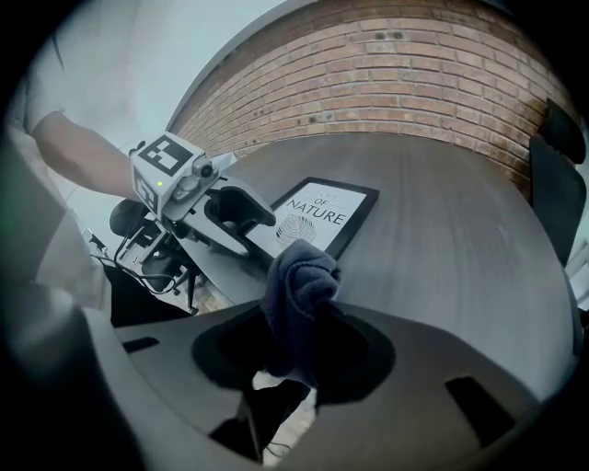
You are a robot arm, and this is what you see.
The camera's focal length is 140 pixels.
Input: Can you tell how far the cloth located at (300, 276) is from the camera in millimetres? No need to be exact.
Output: 101 mm
Input: Can you tell how far the point at (314, 166) is from the camera in millimetres? No need to be exact.
Output: 368 mm
Input: Can you tell how far the point at (202, 287) is from the camera in millimetres? No need to be exact.
Output: 1129 mm
Input: Can you tell how far the point at (392, 273) is from the camera in millimetres? No need to be exact.
Output: 129 mm
